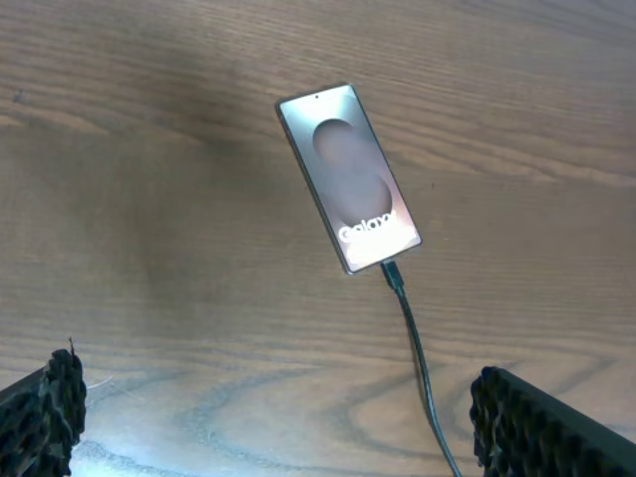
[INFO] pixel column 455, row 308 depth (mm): 393
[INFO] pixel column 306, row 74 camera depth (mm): 396
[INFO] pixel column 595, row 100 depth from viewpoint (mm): 516
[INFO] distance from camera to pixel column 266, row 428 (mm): 318
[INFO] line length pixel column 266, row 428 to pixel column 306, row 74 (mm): 304
